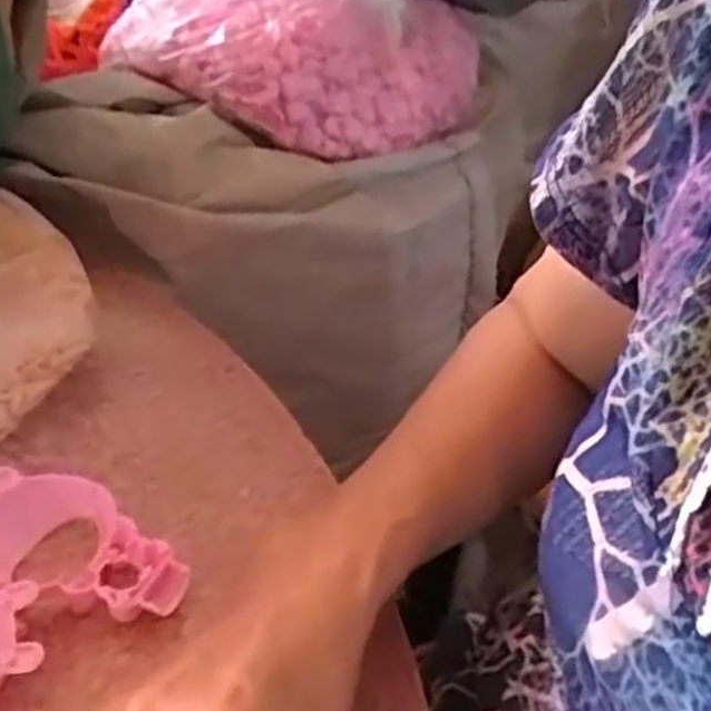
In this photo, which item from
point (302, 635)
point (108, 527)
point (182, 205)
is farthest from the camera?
point (182, 205)

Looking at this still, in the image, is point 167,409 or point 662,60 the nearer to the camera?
point 662,60

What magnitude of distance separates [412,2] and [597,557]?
0.58 m

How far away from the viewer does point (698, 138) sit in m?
0.27

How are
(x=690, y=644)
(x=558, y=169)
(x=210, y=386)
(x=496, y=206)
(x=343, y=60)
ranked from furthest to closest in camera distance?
(x=496, y=206) > (x=343, y=60) > (x=210, y=386) > (x=558, y=169) > (x=690, y=644)

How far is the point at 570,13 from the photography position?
1.13 metres

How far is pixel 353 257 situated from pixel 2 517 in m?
0.34

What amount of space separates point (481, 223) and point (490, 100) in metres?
0.12

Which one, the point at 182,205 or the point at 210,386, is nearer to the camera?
the point at 210,386

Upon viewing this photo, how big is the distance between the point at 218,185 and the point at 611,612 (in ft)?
1.41

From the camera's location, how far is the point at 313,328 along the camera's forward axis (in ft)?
2.23

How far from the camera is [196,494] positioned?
1.443 ft

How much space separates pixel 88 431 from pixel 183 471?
0.06m

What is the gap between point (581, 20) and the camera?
1153 mm

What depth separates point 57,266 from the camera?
0.48 metres

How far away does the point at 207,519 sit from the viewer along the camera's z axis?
426 millimetres

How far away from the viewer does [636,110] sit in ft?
1.01

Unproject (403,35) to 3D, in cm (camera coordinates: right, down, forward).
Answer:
(3.9, -26.1, 71.7)

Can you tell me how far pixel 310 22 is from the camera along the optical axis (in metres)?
0.65

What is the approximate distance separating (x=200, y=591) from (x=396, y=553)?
4.05 inches

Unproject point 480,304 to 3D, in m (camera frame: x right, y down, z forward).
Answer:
(0.110, -0.045, 0.780)

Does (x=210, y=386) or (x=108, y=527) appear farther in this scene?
(x=210, y=386)

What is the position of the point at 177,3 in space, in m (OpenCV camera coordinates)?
(-0.140, -0.278, 0.690)
